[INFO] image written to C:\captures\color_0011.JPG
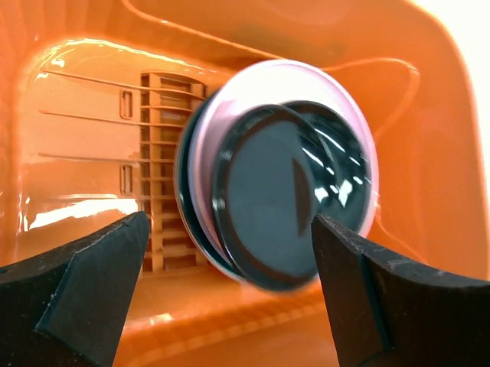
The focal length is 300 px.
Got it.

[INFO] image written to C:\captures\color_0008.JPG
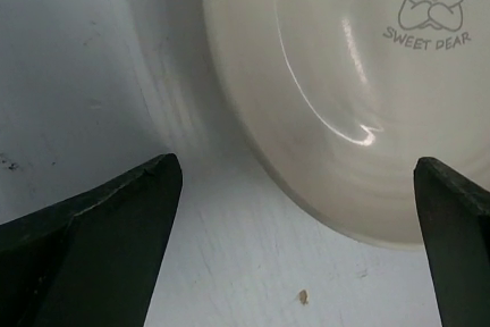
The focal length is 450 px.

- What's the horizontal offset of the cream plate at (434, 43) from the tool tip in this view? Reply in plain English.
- Seen from the wrist camera, the cream plate at (434, 43) is offset from the fingertips by 5.7 centimetres to the right.
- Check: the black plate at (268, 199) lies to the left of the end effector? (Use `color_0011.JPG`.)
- nope
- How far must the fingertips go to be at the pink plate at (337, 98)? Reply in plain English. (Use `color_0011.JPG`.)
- From the end effector fingertips to the pink plate at (337, 98) it is 20.1 centimetres.
